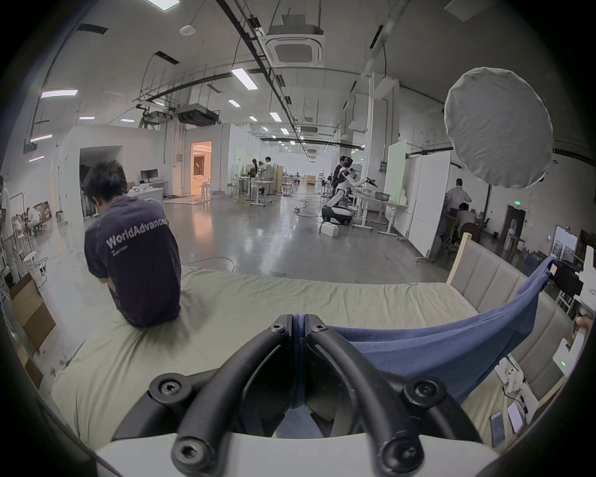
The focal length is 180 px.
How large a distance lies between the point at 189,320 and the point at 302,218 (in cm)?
376.6

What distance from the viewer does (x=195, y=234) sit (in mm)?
2808

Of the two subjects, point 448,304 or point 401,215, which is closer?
point 448,304

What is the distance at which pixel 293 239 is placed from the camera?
294.2cm

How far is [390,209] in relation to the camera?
4237 mm

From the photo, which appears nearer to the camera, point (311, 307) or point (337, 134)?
point (311, 307)

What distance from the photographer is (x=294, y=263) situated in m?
2.159

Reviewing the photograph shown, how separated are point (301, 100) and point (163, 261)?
25.762ft

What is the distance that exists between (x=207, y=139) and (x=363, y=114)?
6208 millimetres

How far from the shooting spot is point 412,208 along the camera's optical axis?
10.074ft

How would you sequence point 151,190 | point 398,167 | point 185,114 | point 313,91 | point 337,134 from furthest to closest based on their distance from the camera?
point 337,134, point 313,91, point 185,114, point 398,167, point 151,190

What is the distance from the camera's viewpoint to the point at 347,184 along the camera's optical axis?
147.70 inches

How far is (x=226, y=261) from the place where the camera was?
2.052 meters

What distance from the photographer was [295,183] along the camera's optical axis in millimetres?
6652

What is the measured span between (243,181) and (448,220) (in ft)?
21.735

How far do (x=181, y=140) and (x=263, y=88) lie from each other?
12.704 feet

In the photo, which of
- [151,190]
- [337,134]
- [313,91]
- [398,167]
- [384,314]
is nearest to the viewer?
[384,314]

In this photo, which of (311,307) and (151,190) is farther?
(151,190)

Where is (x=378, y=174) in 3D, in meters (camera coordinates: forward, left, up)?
(5.095, -2.602, 2.089)

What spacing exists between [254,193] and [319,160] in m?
2.864

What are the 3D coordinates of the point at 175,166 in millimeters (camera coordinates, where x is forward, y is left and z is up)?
(5596, 4904, 2901)

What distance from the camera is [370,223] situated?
4.379m

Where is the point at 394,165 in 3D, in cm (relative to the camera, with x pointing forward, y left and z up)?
(357.8, -228.6, 176.1)
